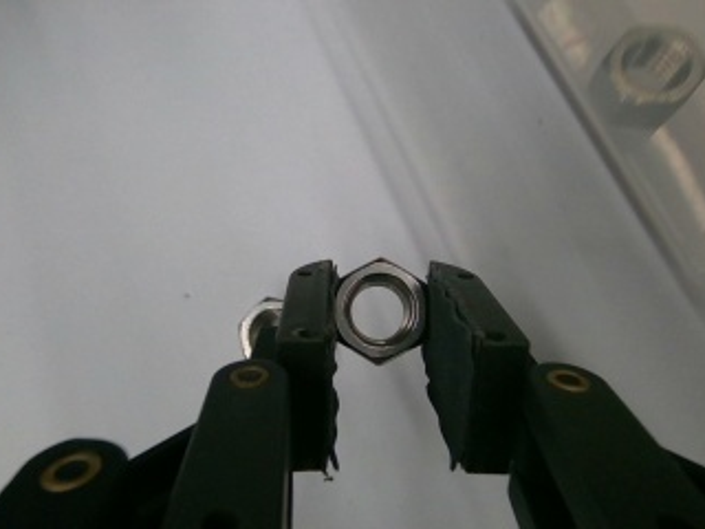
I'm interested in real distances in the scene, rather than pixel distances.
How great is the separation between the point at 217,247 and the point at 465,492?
10.6cm

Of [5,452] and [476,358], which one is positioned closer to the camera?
[476,358]

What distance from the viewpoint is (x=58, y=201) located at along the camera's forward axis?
16.9 cm

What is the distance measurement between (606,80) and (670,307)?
0.074 m

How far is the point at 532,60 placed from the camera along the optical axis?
0.162m

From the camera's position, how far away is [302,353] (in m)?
0.077

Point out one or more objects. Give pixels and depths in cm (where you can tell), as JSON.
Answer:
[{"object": "pulled-out drawer", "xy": [684, 166], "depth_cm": 14.9}, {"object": "steel hex nut", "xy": [377, 285], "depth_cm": 11.4}, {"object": "loose nut", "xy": [256, 325]}]

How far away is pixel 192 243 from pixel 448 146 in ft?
0.298

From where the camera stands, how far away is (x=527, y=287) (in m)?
0.145

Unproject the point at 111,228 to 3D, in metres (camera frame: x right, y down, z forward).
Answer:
(-0.085, -0.013, 0.164)

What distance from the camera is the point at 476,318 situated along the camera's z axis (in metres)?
0.082

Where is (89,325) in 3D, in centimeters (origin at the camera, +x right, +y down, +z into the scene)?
(-8.9, 2.0, 15.7)

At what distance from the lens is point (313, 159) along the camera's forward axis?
16.2 centimetres

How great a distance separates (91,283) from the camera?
0.160m

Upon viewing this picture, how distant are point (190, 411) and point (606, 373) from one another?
0.406 ft

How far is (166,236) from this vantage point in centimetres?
16.1

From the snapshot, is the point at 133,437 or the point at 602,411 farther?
the point at 133,437

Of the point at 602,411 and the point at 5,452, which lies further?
the point at 5,452
